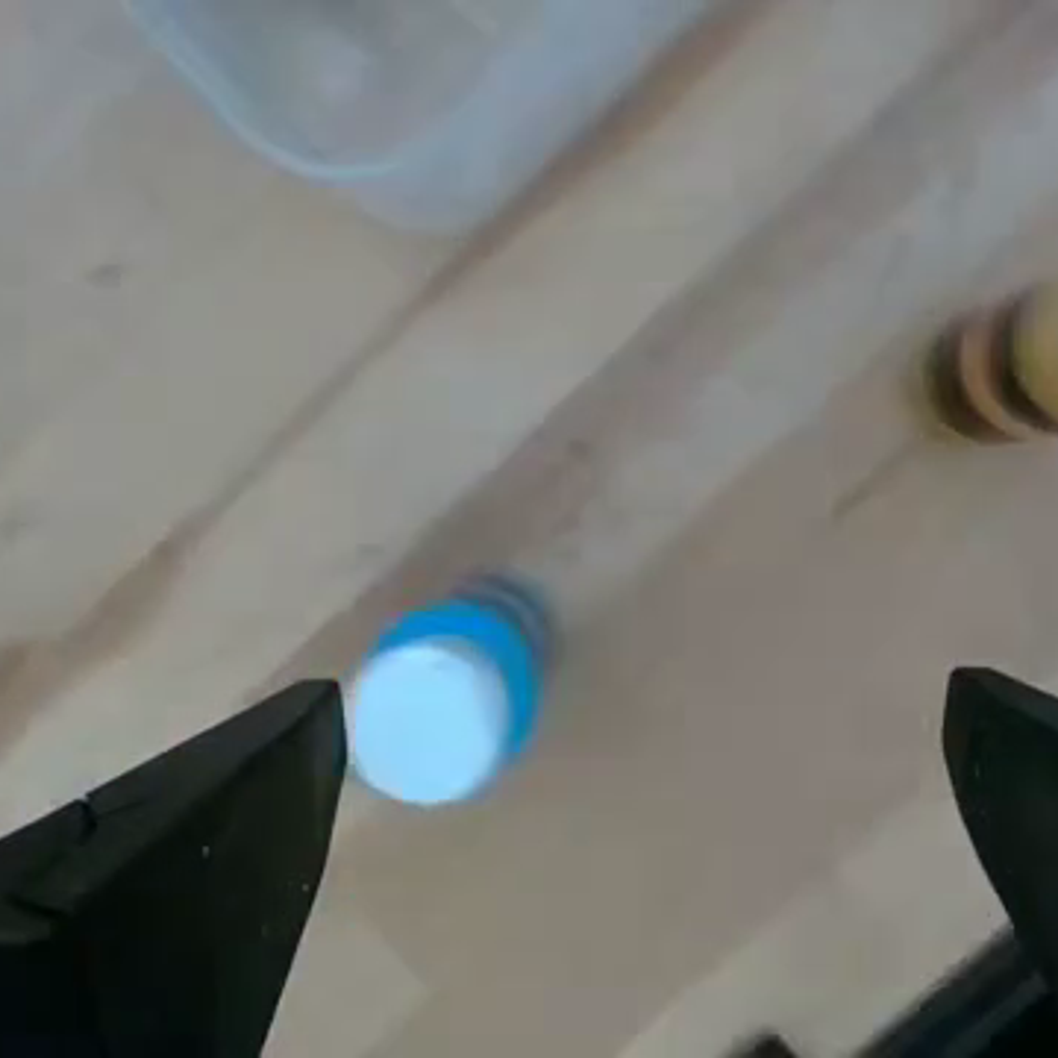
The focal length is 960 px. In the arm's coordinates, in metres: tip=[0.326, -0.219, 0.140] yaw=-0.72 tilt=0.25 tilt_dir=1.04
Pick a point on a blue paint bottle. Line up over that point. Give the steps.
Blue paint bottle: at (442, 700)
Going straight down, the gripper lands at: (618, 557)
Offset right in the picture: about -0.031 m
Offset up in the picture: about -0.012 m
Picture right, in the arm's axes = (cos(yaw), sin(yaw)) = (cos(-0.72), sin(-0.72)) = (0.752, -0.659)
Picture up, in the arm's axes = (-sin(yaw), cos(yaw)) = (0.659, 0.752)
Move = offset right * picture right + offset up * picture up = -0.031 * (0.752, -0.659) + (-0.012) * (0.659, 0.752) = (-0.031, 0.011) m
Target = tip + move = (0.326, -0.219) + (-0.031, 0.011) = (0.295, -0.208) m
Distance to move = sqrt((-0.031)^2 + 0.011^2) = 0.033 m
Lined up already (within 0.02 m)? 0.033 >= 0.02, so no
